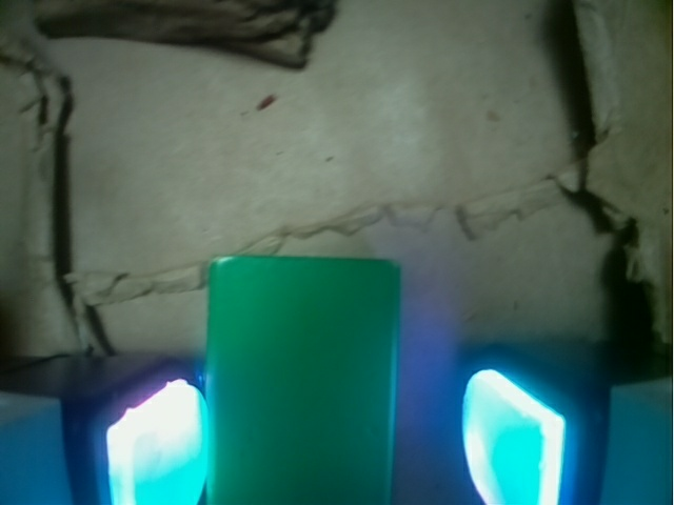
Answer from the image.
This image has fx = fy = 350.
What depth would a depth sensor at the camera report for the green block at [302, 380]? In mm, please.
51 mm
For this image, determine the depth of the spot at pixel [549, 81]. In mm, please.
64 mm
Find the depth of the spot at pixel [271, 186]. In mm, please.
65 mm
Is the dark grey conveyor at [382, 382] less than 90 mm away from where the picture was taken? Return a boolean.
dark grey conveyor not visible
